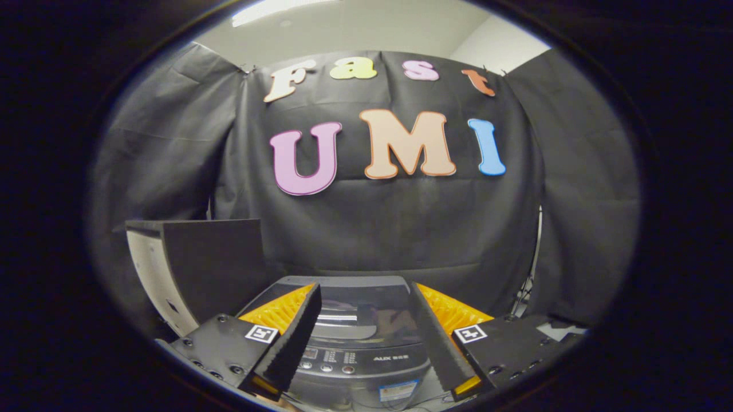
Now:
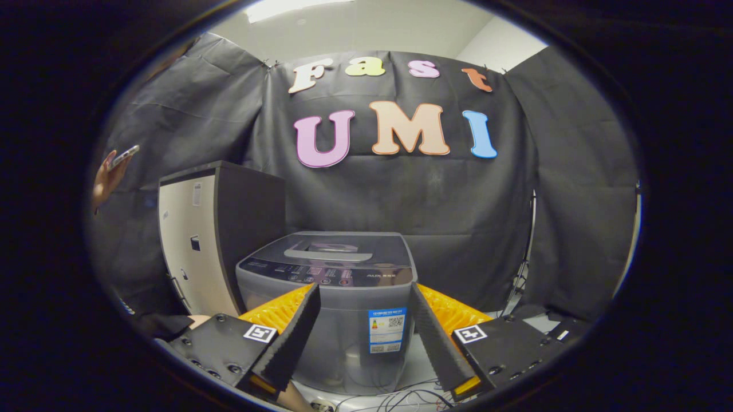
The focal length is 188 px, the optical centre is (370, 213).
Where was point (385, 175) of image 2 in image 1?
[381, 203]
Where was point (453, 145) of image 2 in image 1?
[459, 162]
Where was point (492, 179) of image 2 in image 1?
[500, 199]
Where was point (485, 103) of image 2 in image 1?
[490, 109]
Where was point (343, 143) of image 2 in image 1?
[329, 165]
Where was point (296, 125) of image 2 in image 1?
[273, 142]
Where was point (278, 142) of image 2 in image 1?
[253, 163]
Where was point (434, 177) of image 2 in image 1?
[438, 202]
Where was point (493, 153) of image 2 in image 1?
[502, 169]
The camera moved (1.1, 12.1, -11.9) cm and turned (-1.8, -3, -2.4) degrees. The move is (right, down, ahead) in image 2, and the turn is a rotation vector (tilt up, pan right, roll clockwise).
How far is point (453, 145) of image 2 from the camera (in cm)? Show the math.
Same point in image 1: (459, 162)
Lens distortion: too large to triangulate
Depth by eye ≈ 72.4 cm
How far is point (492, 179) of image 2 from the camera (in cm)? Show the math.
Same point in image 1: (500, 199)
Lens distortion: too large to triangulate
Depth by eye ≈ 72.8 cm
